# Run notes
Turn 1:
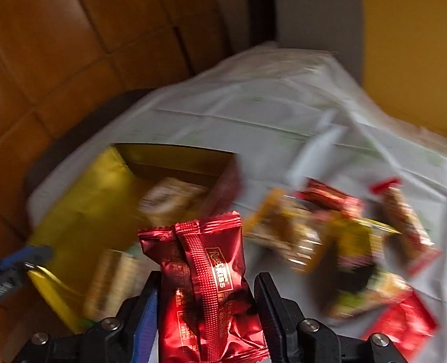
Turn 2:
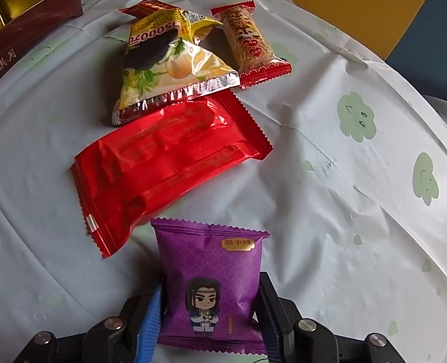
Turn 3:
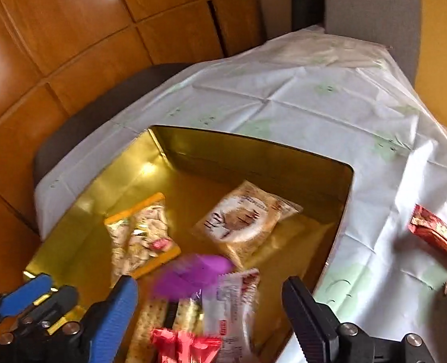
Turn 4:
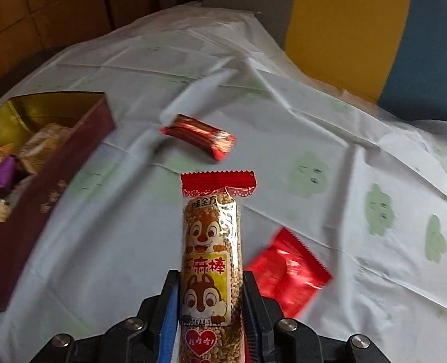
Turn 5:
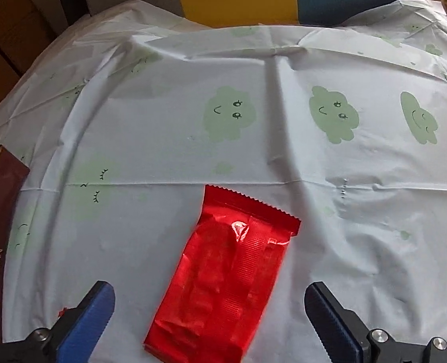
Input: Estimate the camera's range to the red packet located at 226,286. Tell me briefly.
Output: About 123 millimeters.
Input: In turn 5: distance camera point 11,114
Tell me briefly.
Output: About 344 millimeters from the camera.
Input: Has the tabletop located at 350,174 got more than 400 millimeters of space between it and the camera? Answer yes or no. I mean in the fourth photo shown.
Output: no
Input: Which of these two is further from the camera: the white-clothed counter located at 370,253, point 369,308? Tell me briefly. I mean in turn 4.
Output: Farther: the white-clothed counter located at 370,253
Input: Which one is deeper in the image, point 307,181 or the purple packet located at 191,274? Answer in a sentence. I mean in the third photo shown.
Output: My answer is point 307,181.
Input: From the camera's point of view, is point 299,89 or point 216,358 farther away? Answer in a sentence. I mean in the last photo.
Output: It would be point 299,89.
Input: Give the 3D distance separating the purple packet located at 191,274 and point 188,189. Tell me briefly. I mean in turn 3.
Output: 130 millimeters
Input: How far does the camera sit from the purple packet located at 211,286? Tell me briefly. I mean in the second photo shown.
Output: About 91 millimeters.
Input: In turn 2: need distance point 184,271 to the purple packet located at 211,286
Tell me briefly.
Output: About 13 millimeters apart.
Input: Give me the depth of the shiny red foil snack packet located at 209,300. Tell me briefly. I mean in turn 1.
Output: 94 millimeters or so.
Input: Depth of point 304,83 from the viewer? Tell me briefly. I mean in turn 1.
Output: Somewhere near 503 millimeters.
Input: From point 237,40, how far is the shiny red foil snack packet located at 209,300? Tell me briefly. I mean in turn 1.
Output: Close to 1556 millimeters.
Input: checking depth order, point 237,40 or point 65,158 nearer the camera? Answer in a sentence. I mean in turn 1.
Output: Point 65,158 is in front.
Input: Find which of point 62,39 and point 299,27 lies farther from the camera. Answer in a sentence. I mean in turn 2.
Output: Point 299,27, it's more distant.
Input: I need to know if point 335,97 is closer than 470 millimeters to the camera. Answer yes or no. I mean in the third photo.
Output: yes
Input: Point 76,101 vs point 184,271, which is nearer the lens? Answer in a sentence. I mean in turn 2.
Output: Point 184,271 is closest.
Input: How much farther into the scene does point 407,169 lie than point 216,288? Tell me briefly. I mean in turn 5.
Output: By about 32 millimeters.
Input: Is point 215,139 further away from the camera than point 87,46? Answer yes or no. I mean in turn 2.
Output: no
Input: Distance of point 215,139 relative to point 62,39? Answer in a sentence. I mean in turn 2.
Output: They're about 224 millimeters apart.
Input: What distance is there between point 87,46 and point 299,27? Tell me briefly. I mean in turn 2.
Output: roughly 229 millimeters
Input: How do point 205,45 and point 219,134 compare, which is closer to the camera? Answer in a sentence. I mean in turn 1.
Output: Point 219,134 is nearer.
